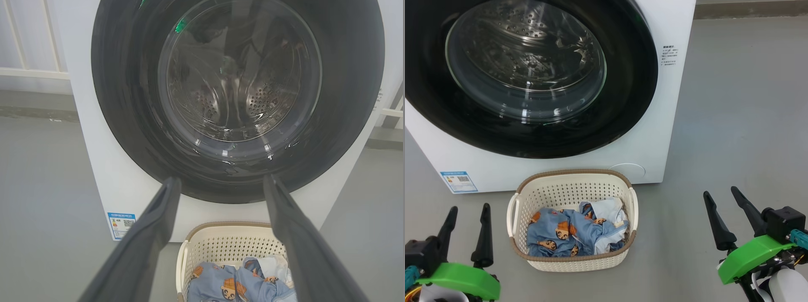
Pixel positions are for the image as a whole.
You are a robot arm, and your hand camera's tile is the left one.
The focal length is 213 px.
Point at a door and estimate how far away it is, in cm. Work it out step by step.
Pixel: (126, 102)
Opposite edges: (97, 98), (376, 98)
Size in pixels = 376 − 97 = 279 px
True size ≈ 45.8 cm
Depth = focal length × true size ÷ size in pixels = 213 × 45.8 ÷ 279 = 35.0 cm
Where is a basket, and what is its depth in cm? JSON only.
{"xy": [228, 247], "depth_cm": 53.5}
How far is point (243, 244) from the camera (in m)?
0.536
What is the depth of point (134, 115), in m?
0.362
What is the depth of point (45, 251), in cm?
51.8
